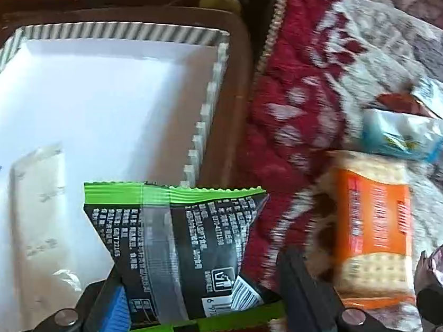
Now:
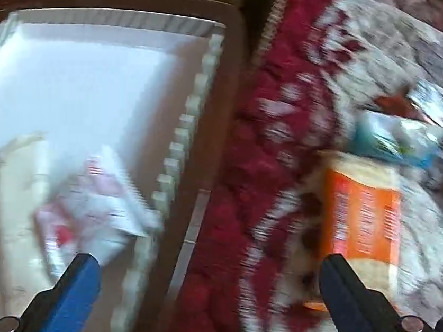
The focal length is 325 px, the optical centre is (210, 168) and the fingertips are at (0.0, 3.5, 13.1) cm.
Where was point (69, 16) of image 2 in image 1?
[74, 31]
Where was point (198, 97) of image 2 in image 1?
[209, 105]
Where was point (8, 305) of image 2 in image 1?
[31, 318]
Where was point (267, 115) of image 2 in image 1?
[275, 119]
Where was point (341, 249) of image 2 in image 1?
[358, 245]
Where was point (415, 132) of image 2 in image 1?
[421, 127]
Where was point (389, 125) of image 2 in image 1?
[395, 122]
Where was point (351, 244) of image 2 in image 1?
[367, 239]
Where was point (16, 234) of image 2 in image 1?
[36, 247]
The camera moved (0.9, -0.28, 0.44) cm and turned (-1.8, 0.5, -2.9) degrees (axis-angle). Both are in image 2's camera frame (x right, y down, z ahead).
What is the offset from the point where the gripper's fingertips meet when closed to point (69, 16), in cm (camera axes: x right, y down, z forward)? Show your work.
Match in image 1: (74, 31)
Lens distortion: too large to triangulate
Depth by eye ≈ 27.0 cm
Right of the camera ≈ -13.7 cm
Down from the camera ≈ -14.8 cm
Offset = (right, down, depth) - fingertips = (-13.7, -14.8, 27.0) - (0.0, 3.5, 13.1) = (-13.7, -18.3, 13.9) cm
Is that point where the fingertips would close? no
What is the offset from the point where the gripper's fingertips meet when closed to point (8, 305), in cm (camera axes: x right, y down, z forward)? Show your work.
Match in image 1: (31, 318)
Lens distortion: too large to triangulate
Depth by eye ≈ 15.5 cm
Right of the camera ≈ -12.1 cm
Down from the camera ≈ 8.2 cm
Offset = (right, down, depth) - fingertips = (-12.1, 8.2, 15.5) - (0.0, 3.5, 13.1) = (-12.1, 4.7, 2.4) cm
Is that point where the fingertips would close? no
